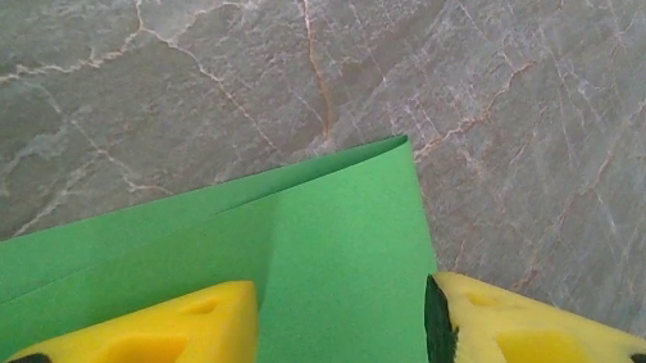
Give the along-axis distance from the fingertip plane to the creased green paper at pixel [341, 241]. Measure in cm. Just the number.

1.8

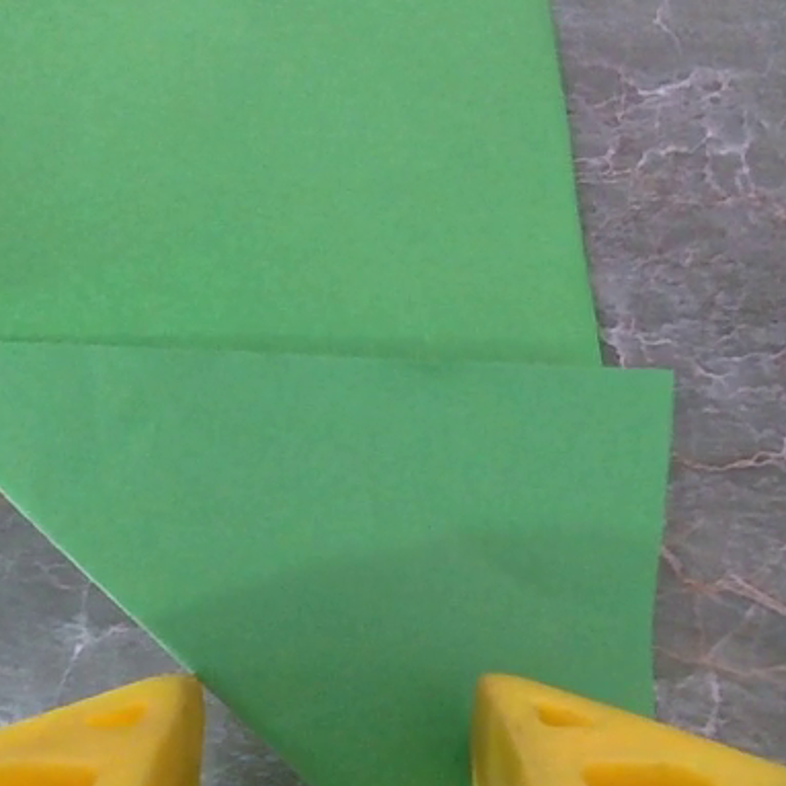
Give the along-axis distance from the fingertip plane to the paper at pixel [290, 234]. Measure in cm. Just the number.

6.0

